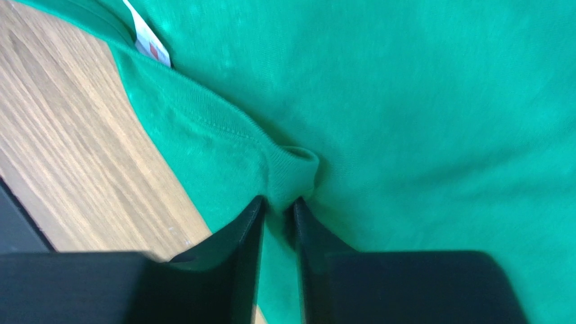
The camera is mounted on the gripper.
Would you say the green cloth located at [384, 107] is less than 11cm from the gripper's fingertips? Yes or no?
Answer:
yes
